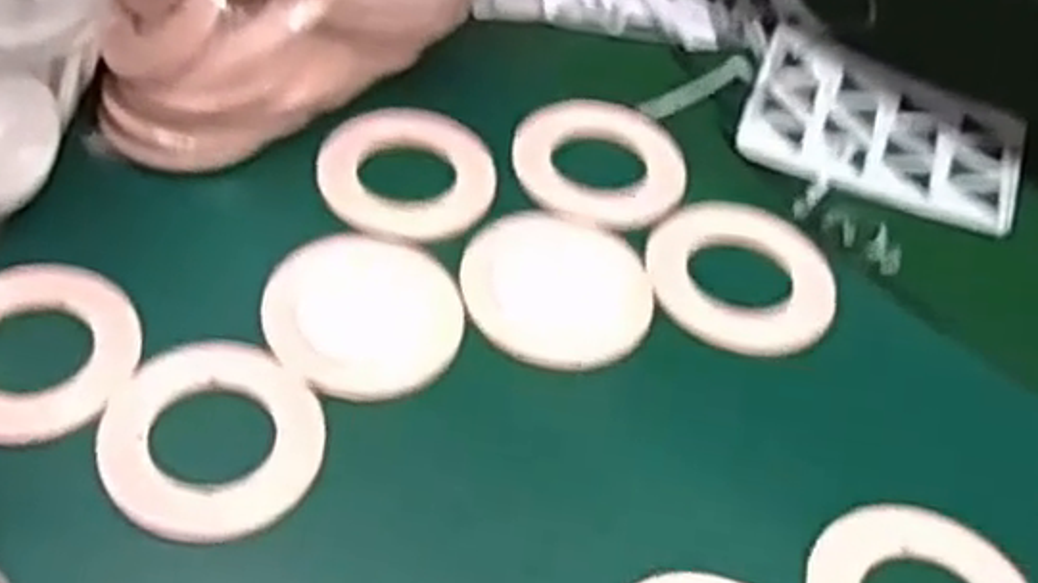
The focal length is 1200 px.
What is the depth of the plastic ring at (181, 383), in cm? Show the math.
Edges: (95, 442), (325, 442)
Actual span: about 10.9 cm
Span in pixels = 325 - 95 = 230 px
Distance = focal length * actual span / span in pixels = 1200 * 10.9 / 230 = 56.9 cm
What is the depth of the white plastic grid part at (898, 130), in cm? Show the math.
Edges: (750, 87), (1018, 188)
Actual span: about 18.8 cm
Span in pixels = sqrt((1018 - 750)^2 + (188 - 87)^2) = 286 px
Distance = focal length * actual span / span in pixels = 1200 * 18.8 / 286 = 78.9 cm
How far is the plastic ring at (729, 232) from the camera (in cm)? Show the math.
Edges: (648, 276), (834, 277)
Actual span: about 10.3 cm
Span in pixels = sqrt((834 - 648)^2 + (277 - 276)^2) = 186 px
Distance = focal length * actual span / span in pixels = 1200 * 10.3 / 186 = 66.5 cm
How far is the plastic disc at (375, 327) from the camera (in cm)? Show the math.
Edges: (260, 317), (464, 317)
Actual span: about 10.6 cm
Span in pixels = 464 - 260 = 204 px
Distance = focal length * actual span / span in pixels = 1200 * 10.6 / 204 = 62.4 cm
